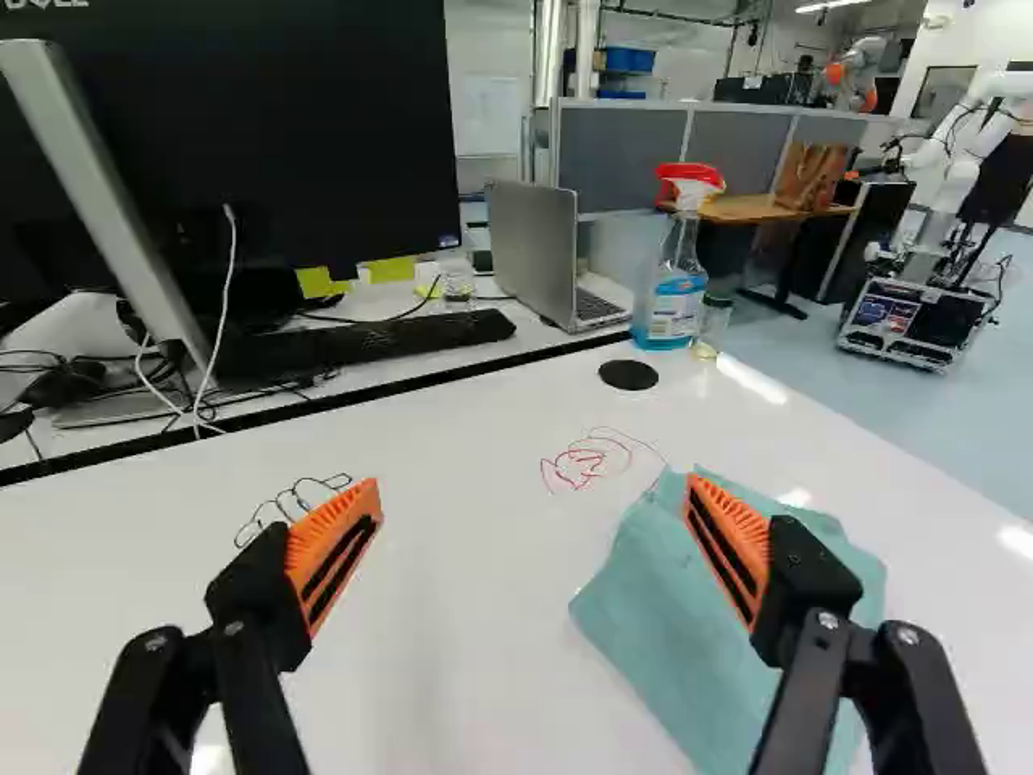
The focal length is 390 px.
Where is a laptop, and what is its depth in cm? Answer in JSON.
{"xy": [533, 218], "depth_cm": 67.2}
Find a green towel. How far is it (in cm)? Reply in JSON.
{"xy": [654, 612], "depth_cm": 27.2}
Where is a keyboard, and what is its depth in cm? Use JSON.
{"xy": [288, 354], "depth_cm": 58.6}
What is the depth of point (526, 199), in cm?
67.0
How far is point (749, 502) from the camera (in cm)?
38.4
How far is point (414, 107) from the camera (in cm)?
54.1
